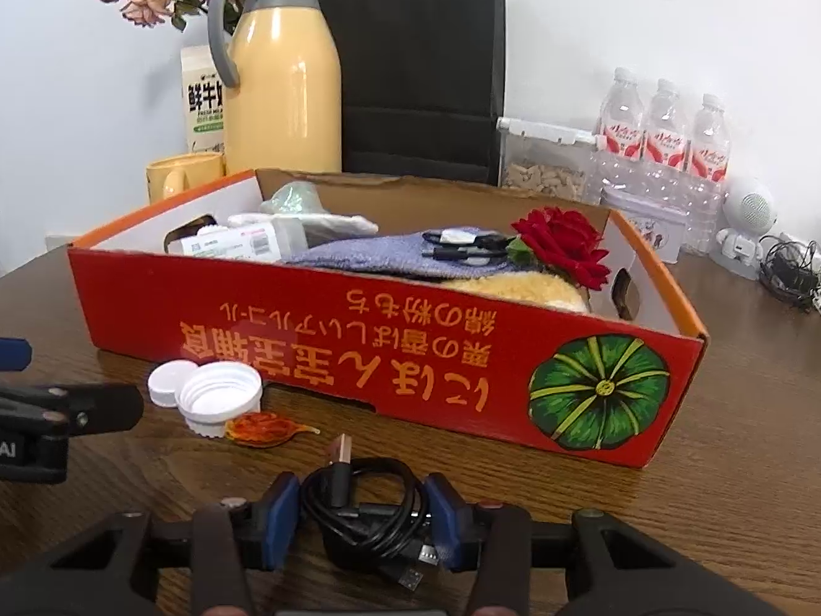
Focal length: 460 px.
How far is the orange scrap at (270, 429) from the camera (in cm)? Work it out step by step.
True size ≈ 4.1 cm
Endpoints: (225, 429), (318, 429)
Size in the image = 318 - 225 = 93 px
Depth = focal length * true size / size in the image = 460 * 4.1 / 93 = 20.3 cm
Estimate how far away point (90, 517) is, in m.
0.160
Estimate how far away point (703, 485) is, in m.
0.173
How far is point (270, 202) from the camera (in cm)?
35.6
